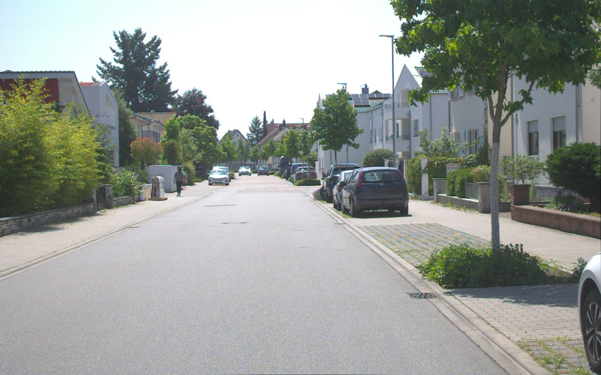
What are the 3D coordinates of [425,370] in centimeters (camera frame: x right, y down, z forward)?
(95, 139, 805)

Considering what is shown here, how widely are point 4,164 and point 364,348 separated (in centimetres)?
2059

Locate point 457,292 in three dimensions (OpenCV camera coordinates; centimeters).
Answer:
(185, 126, 1250)

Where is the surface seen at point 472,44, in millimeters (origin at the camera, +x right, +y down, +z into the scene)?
(2113, -1684, 13022)

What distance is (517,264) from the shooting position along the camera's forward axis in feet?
43.5

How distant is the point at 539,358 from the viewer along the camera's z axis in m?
8.34

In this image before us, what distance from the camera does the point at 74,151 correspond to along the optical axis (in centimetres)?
3279

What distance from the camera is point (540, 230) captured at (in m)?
22.3

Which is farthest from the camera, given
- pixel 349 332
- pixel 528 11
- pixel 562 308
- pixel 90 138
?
pixel 90 138

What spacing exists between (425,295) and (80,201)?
78.7ft

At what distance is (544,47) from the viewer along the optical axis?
12.9 m

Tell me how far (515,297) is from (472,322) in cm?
157

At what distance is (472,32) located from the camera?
13.0 meters

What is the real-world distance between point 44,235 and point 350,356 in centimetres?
1750

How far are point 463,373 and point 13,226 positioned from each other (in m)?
19.1

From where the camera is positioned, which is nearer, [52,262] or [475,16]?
[475,16]

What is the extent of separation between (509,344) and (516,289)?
364 cm

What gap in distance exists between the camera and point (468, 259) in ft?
44.4

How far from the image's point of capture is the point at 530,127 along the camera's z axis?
132ft

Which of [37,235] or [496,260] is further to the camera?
[37,235]

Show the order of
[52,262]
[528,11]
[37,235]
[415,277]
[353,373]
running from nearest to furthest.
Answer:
[353,373], [528,11], [415,277], [52,262], [37,235]

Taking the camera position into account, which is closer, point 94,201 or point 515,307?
point 515,307

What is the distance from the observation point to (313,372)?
7.77 metres
